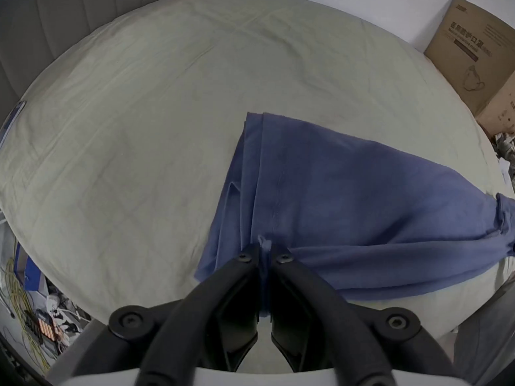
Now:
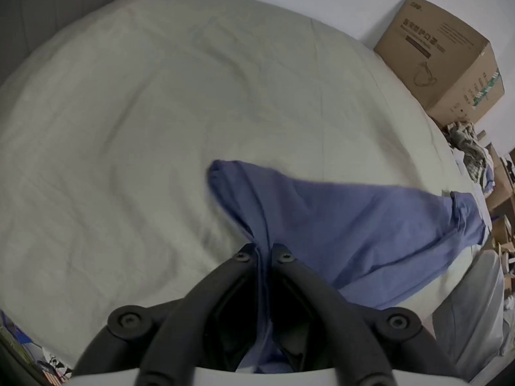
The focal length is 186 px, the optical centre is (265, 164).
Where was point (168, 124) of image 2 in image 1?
[227, 80]
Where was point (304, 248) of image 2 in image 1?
[345, 197]
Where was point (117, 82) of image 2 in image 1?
[181, 50]
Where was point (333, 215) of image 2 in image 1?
[376, 174]
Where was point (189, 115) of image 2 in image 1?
[246, 76]
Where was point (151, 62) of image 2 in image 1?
[212, 38]
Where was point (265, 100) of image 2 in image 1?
[315, 73]
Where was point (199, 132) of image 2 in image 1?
[254, 88]
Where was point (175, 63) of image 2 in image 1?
[234, 40]
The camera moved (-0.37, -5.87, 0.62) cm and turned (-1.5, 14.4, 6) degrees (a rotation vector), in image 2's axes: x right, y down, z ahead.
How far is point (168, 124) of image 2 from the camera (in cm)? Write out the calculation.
In image 1: (227, 80)
Lens distortion: too large to triangulate
Depth ≈ 19.1 cm
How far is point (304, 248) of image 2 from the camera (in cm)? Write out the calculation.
In image 1: (345, 197)
Lens distortion: too large to triangulate
Depth ≈ 16.1 cm
